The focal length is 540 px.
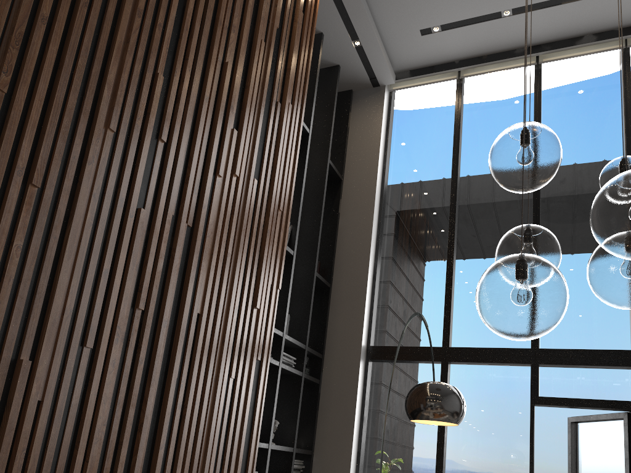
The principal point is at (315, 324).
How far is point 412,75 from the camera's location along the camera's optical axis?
6.54 m

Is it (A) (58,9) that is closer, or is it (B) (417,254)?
(A) (58,9)

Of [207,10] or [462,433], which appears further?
[462,433]

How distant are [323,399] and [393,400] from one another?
29.5 inches

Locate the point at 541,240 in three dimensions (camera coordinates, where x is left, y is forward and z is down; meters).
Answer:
(-0.82, 1.96, -0.31)

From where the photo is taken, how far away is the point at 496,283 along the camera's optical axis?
1.41 meters

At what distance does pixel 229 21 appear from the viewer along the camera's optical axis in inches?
156

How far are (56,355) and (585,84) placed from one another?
5.97 metres

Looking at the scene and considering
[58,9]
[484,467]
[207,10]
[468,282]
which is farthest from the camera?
[468,282]

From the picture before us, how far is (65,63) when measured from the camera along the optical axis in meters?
2.60

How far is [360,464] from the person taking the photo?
5.63 m

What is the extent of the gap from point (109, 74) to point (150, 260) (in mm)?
1004

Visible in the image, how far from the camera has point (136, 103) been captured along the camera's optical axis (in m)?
3.09

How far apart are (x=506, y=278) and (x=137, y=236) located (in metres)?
2.27

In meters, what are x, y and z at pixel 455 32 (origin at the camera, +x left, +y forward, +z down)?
(-1.54, 5.94, -3.22)

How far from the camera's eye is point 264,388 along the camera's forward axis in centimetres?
439

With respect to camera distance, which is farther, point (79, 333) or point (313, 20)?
point (313, 20)

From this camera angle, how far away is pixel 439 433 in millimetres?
5363

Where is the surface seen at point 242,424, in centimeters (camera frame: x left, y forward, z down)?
(55, 409, 76)

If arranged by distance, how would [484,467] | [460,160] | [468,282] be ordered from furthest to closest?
1. [460,160]
2. [468,282]
3. [484,467]

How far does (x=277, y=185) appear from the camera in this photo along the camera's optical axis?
458 cm

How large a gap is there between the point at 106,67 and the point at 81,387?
170 centimetres

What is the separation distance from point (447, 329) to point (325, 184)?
2064 millimetres
